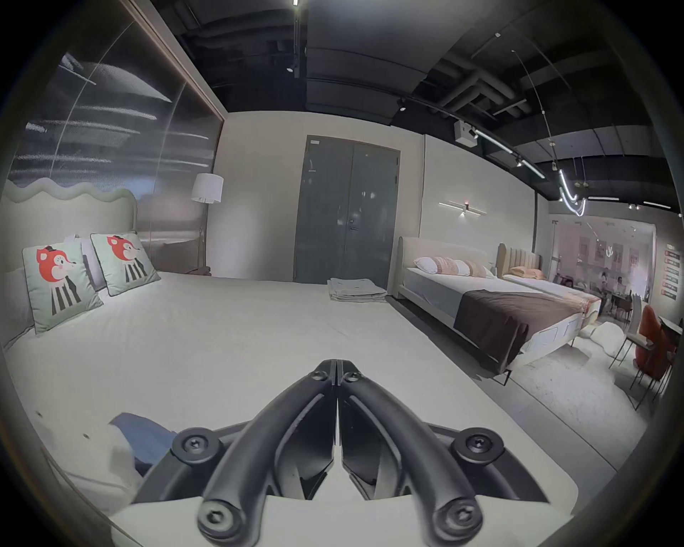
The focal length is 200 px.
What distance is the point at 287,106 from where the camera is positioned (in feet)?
7.664

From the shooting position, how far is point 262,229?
2664 mm

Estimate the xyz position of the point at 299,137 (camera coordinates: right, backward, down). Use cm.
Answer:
(-62.9, -248.2, -200.9)

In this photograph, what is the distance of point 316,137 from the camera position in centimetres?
252.2

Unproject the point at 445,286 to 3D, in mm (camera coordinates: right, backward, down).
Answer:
(1033, -1845, 123)

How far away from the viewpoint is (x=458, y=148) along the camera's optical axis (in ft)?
9.305

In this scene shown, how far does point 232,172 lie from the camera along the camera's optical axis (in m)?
2.426

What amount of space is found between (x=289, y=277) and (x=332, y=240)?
0.811m

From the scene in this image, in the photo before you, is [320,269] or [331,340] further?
[320,269]

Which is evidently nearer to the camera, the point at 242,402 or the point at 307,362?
the point at 242,402

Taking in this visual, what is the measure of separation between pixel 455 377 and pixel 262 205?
9.409ft

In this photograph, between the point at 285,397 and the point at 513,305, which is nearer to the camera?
the point at 285,397

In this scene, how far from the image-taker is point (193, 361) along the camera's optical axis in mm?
388

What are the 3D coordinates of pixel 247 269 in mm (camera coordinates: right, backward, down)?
(-1373, -2722, -74)

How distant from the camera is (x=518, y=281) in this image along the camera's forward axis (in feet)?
9.046

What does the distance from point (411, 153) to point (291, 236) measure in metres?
2.311

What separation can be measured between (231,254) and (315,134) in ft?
7.046

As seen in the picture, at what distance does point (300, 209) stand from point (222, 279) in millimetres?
1815

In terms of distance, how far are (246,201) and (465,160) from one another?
381.0 centimetres

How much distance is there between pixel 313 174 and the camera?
2.631 meters

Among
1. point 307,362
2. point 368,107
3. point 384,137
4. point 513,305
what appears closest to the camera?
point 307,362

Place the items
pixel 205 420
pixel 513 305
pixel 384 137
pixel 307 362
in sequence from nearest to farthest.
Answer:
pixel 205 420
pixel 307 362
pixel 513 305
pixel 384 137

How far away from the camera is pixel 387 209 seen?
9.476 feet
